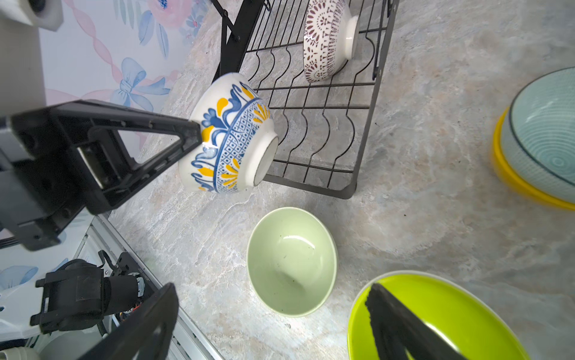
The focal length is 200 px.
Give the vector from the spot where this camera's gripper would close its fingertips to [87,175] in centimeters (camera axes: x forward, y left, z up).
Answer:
(3.5, 12.2, 5.3)

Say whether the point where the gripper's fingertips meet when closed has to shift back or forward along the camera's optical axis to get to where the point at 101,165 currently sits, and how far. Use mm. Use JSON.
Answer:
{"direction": "forward", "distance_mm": 39}

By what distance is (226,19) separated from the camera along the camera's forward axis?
387 mm

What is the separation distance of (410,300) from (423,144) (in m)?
0.180

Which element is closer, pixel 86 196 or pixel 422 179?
pixel 86 196

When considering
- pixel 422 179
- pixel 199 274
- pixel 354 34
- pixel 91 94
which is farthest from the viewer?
pixel 91 94

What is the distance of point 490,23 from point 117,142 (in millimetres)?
453

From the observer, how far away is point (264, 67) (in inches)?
17.04

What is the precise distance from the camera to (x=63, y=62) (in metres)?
0.462

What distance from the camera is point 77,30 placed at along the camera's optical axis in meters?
0.461

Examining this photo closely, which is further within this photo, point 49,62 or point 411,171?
point 49,62

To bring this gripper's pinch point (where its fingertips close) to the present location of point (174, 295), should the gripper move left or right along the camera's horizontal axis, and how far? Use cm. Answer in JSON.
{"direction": "left", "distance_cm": 4.3}

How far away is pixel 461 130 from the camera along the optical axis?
9.89 inches

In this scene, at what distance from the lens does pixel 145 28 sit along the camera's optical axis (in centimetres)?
55.9

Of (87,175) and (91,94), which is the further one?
(91,94)

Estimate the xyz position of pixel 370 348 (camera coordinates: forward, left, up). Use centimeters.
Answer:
(19.1, -9.1, -14.9)

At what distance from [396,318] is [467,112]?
0.961ft

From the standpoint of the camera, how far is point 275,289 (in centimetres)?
27.2

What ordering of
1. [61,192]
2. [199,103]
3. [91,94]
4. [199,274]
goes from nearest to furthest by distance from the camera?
[61,192] < [199,103] < [199,274] < [91,94]

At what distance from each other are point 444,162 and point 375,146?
0.265 feet

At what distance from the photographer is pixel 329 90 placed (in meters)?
0.342

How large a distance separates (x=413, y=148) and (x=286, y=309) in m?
0.252

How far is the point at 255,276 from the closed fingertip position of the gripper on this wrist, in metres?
0.188

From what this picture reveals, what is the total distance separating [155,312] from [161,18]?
2.459 feet

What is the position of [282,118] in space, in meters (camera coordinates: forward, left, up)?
(0.376, -0.015, 0.107)

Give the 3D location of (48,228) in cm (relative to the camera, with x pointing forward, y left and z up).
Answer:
(11.6, 13.1, -2.6)

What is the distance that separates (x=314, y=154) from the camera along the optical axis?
329mm
